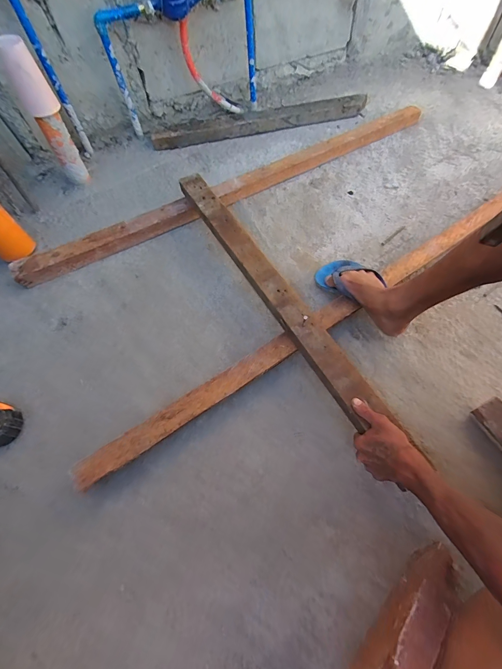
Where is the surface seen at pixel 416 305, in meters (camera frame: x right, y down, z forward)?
(0.316, -0.055, 0.571)

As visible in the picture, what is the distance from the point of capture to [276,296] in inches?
26.15

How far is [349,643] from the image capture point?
46.4 centimetres

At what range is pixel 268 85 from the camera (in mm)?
1139

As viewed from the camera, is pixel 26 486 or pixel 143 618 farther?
pixel 26 486

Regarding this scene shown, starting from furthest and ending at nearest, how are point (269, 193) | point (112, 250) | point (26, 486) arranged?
1. point (269, 193)
2. point (112, 250)
3. point (26, 486)

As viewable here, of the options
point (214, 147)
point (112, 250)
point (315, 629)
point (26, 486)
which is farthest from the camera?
point (214, 147)

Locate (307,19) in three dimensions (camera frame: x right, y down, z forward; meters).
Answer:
(0.200, -1.069, 1.056)

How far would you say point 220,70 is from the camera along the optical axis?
1065 mm

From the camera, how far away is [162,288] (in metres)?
0.814

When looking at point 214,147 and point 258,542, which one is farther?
point 214,147

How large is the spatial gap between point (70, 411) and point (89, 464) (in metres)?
0.153

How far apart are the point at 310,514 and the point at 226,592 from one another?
18.1 cm

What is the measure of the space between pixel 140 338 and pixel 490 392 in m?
0.777

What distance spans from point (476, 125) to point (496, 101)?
20.3cm

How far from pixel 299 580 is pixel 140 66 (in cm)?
137.1

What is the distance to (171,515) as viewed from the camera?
57.1 centimetres

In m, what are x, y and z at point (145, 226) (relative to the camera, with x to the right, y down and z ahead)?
(-0.274, -0.288, 0.853)

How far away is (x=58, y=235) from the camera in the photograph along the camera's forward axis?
90.6 cm

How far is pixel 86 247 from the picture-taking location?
0.828m

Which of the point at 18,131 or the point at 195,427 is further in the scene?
the point at 18,131

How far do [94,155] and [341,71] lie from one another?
0.985m

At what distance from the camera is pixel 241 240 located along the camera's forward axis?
0.742 meters
